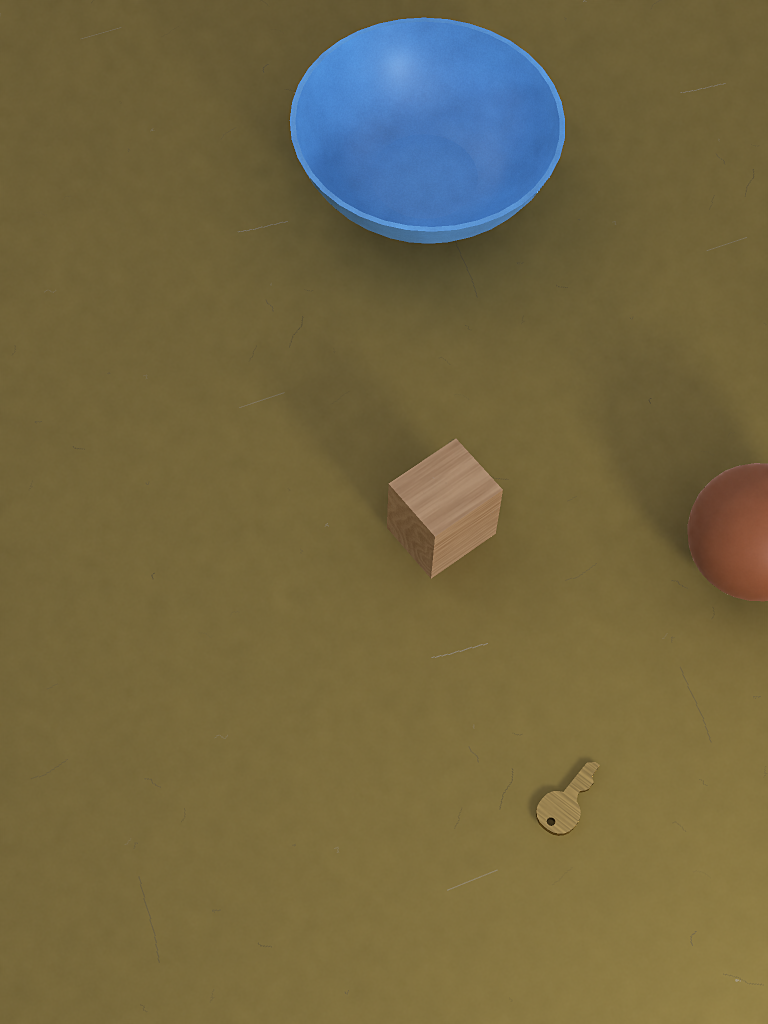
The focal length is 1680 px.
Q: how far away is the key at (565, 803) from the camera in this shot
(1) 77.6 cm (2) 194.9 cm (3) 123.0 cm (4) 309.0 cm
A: 1
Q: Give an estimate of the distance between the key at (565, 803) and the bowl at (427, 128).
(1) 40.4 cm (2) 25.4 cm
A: 1
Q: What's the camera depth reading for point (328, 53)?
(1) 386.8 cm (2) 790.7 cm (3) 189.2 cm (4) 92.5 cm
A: 4
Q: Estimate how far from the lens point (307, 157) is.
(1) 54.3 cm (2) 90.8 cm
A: 2
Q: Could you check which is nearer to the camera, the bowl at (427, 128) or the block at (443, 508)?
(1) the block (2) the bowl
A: 1
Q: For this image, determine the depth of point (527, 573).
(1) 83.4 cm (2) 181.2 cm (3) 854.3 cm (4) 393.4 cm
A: 1
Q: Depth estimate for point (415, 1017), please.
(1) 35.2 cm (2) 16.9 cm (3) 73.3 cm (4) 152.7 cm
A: 3
